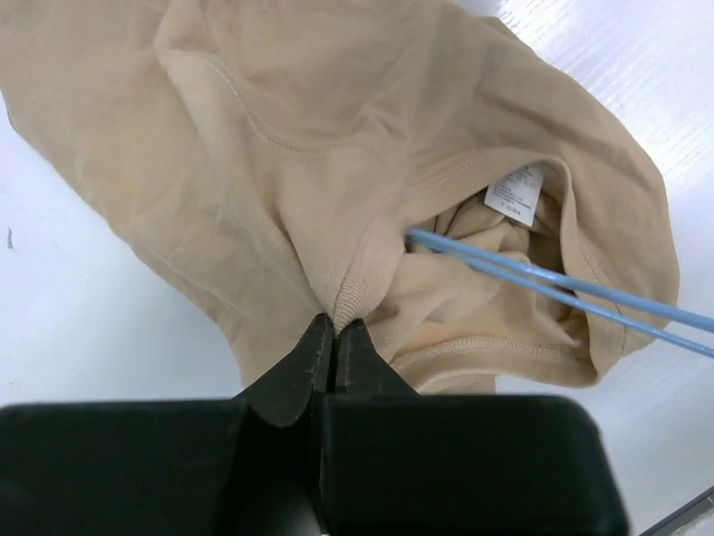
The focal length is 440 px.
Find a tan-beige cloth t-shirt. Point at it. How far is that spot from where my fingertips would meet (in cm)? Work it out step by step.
Where the fingertips would meet: at (341, 323), depth ≈ 14.9 cm
Tan-beige cloth t-shirt: at (261, 142), depth ≈ 19.2 cm
Forward = object depth - fingertip depth = 19.2 - 14.9 = 4.3 cm
Right of the fingertips ≈ -3.7 cm
Down from the fingertips ≈ -7.4 cm
Total distance = sqrt(forward^2 + right^2 + down^2) = sqrt(4.3^2 + (-3.7)^2 + (-7.4)^2) = 9.3 cm
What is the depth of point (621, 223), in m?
0.23
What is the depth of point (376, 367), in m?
0.09
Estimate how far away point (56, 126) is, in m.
0.24
